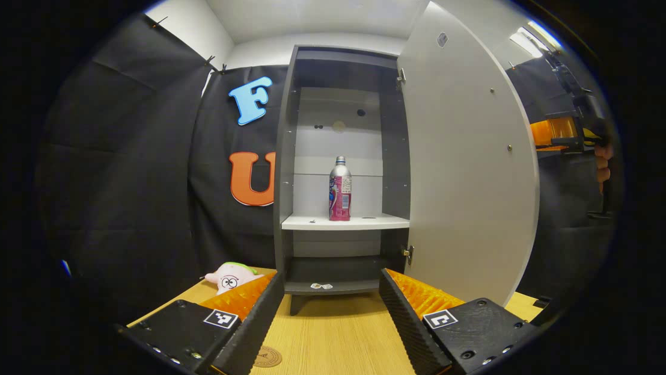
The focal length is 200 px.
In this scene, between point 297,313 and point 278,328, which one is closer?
point 278,328

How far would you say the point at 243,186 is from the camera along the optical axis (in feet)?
2.649

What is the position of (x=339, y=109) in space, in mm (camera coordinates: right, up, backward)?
(26, 345, -692)

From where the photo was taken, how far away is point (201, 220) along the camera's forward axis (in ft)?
2.566

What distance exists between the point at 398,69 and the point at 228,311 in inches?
28.08

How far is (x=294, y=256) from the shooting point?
2.131 ft

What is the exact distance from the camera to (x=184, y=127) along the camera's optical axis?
70.2cm

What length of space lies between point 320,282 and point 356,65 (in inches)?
29.31

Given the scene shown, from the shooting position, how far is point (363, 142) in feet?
2.285

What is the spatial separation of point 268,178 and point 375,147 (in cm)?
47.9

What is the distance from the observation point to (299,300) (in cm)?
53.3

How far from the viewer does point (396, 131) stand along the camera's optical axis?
56.9cm

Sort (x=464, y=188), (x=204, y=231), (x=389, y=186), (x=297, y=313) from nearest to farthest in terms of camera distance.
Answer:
1. (x=464, y=188)
2. (x=297, y=313)
3. (x=389, y=186)
4. (x=204, y=231)

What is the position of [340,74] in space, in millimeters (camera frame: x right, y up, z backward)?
(24, 450, -571)

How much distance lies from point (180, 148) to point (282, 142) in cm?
68.7

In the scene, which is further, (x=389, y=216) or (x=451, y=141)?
(x=389, y=216)

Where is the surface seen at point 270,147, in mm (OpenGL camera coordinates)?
(-295, 215, -853)

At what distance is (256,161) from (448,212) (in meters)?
0.791

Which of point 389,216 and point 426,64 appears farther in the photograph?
point 389,216

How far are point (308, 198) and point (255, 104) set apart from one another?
66.8cm

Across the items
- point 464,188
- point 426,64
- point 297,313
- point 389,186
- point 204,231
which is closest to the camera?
point 464,188

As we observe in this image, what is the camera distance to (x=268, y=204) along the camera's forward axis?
0.809 metres

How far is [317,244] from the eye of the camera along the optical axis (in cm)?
65.8
